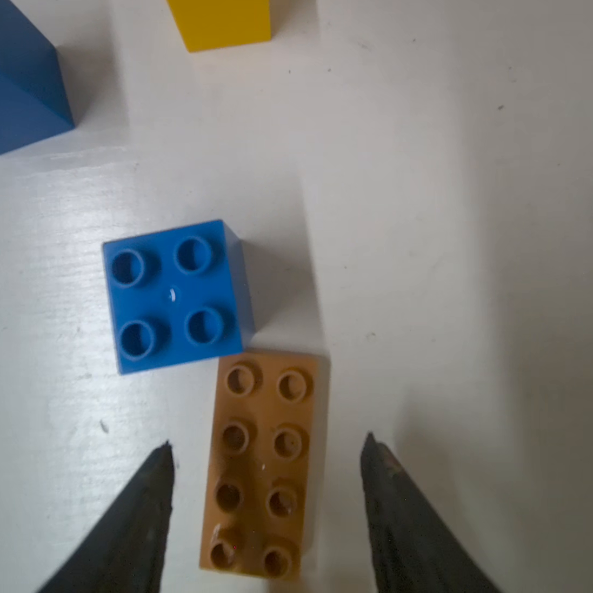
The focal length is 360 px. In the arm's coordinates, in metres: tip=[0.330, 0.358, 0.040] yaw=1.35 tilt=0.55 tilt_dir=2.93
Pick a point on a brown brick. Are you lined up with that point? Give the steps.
Brown brick: pixel (260, 506)
Where the gripper would land: (259, 447)
Error right in the image ≈ 0.000 m
Error up in the image ≈ -0.016 m
Image right, in the arm's axes = (cos(yaw), sin(yaw)) = (cos(1.35), sin(1.35)) = (0.219, 0.976)
Image up, in the arm's axes = (-sin(yaw), cos(yaw)) = (-0.976, 0.219)
Move = error right × image right + error up × image up = 0.000 × (0.219, 0.976) + (-0.016) × (-0.976, 0.219) = (0.016, -0.004) m
Target = tip + move = (0.330, 0.358) + (0.016, -0.004) = (0.346, 0.354) m
Length of the move = √(0.016² + (-0.004)²) = 0.016 m
Lined up (within 0.02 m)? 0.016 < 0.02, so yes
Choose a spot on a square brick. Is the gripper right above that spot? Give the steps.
Square brick: pixel (175, 296)
Where the gripper would land: (259, 447)
Error right in the image ≈ -0.022 m
Error up in the image ≈ 0.042 m
Image right, in the arm's axes = (cos(yaw), sin(yaw)) = (cos(1.35), sin(1.35)) = (0.219, 0.976)
Image up, in the arm's axes = (-sin(yaw), cos(yaw)) = (-0.976, 0.219)
Move = error right × image right + error up × image up = -0.022 × (0.219, 0.976) + 0.042 × (-0.976, 0.219) = (-0.046, -0.012) m
Target = tip + move = (0.330, 0.358) + (-0.046, -0.012) = (0.284, 0.346) m
Length of the move = √((-0.046)² + (-0.012)²) = 0.048 m
Lined up (within 0.02 m)? 0.048 ≥ 0.02, so no
